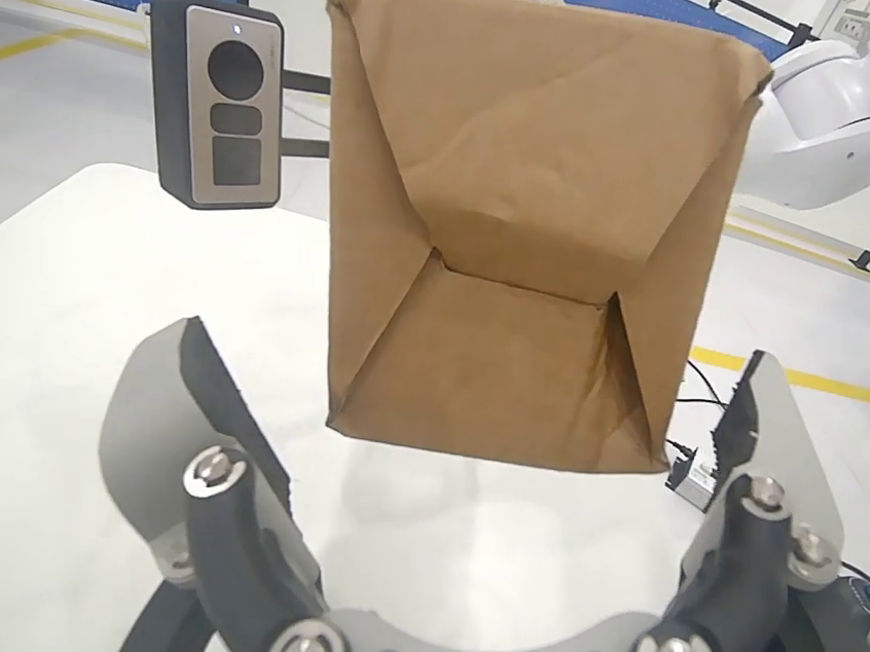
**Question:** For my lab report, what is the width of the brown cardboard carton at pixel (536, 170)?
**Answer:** Measured across, the brown cardboard carton at pixel (536, 170) comes to 2.9 inches.

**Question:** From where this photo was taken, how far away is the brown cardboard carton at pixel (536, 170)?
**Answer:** Relative to the camera, the brown cardboard carton at pixel (536, 170) sits at a depth of 3.3 inches.

